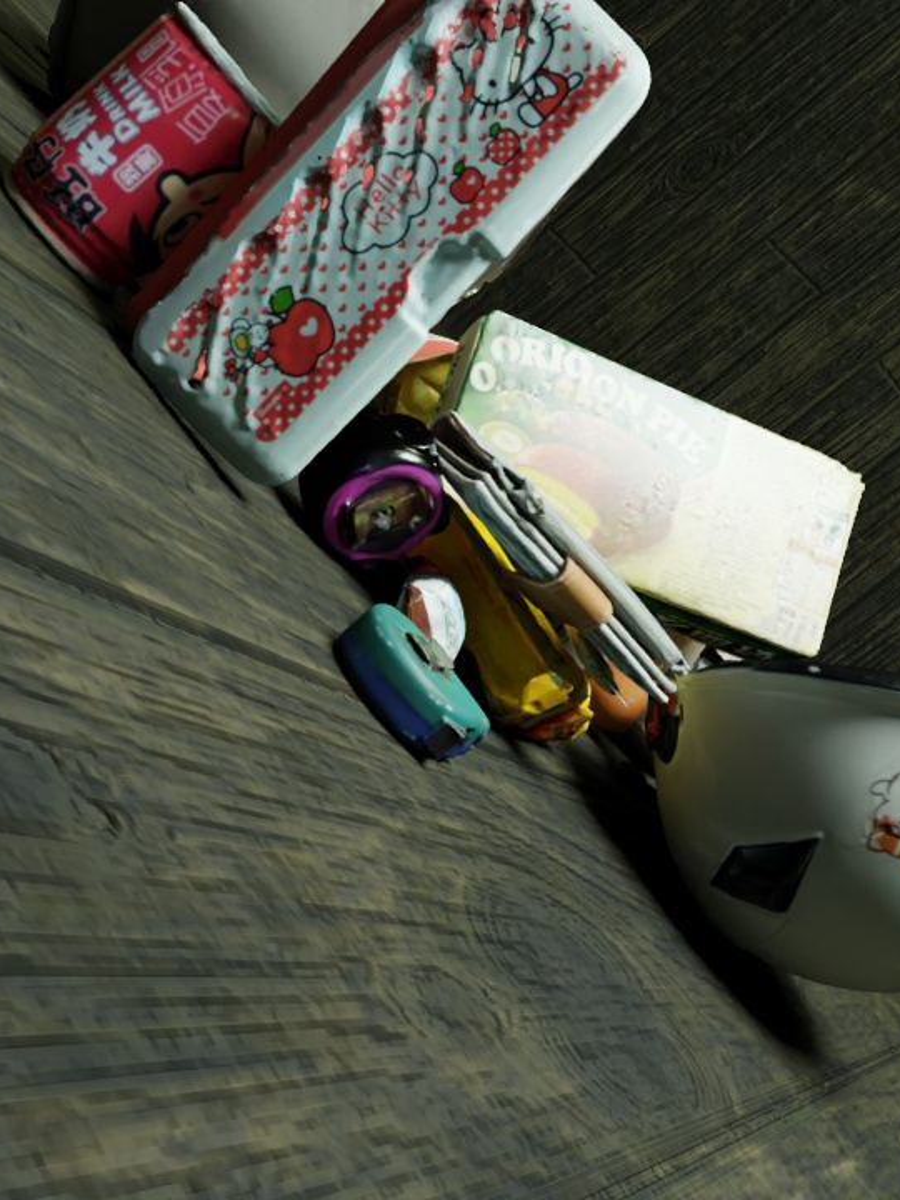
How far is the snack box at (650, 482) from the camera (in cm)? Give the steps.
Endpoints: (440, 403), (838, 580)
Real span ~ 24.0 cm
Apparent span = sqrt((838 - 440)**2 + (580 - 403)**2) = 436 px
Focal length ~ 1530 px
Distance from the camera = focal length * real span / apparent span = 1530 * 24.0 / 436 = 84.2 cm
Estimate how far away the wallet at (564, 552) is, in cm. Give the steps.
Endpoints: (430, 426), (677, 680)
Real span ~ 15.1 cm
Apparent span = sqrt((677 - 430)**2 + (680 - 426)**2) = 354 px
Distance from the camera = focal length * real span / apparent span = 1530 * 15.1 / 354 = 65.3 cm
